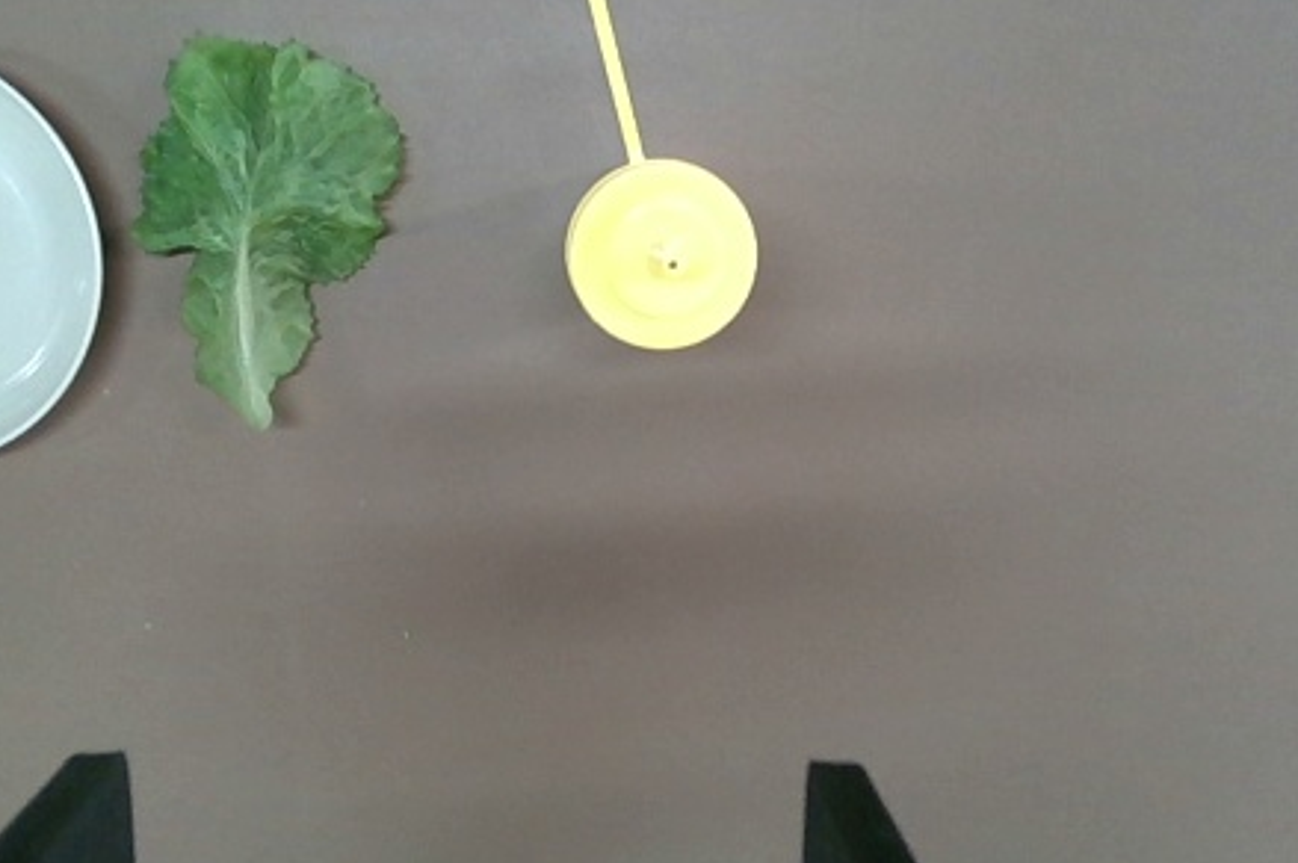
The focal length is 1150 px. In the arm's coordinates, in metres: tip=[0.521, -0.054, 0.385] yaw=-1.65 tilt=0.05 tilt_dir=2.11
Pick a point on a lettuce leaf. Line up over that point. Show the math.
Lettuce leaf: at (267, 169)
Going straight down, the gripper lands at: (557, 381)
Offset right in the picture ≈ -0.130 m
Offset up in the picture ≈ 0.100 m
Picture right, in the arm's axes = (cos(yaw), sin(yaw)) = (cos(-1.65), sin(-1.65)) = (-0.079, -0.997)
Picture up, in the arm's axes = (-sin(yaw), cos(yaw)) = (0.997, -0.079)
Move = offset right · picture right + offset up · picture up = -0.130 · (-0.079, -0.997) + 0.100 · (0.997, -0.079) = (0.110, 0.122) m
Goal = tip + move = (0.521, -0.054) + (0.110, 0.122) = (0.631, 0.068) m
Distance to move = √(0.110² + 0.122²) = 0.164 m
Lined up before moving (within 0.02 m)? 0.164 ≥ 0.02, so no
